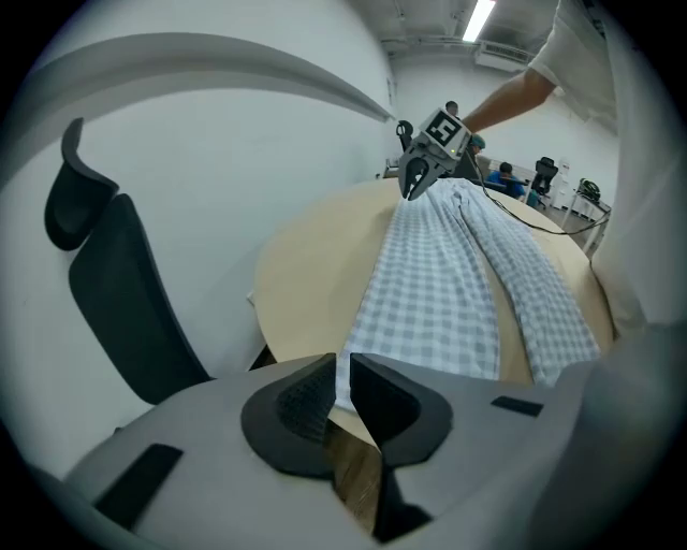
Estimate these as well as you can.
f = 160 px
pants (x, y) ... 439,290
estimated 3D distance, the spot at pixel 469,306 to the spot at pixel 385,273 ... 5.1 inches
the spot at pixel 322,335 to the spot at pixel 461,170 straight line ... 61.1 inches
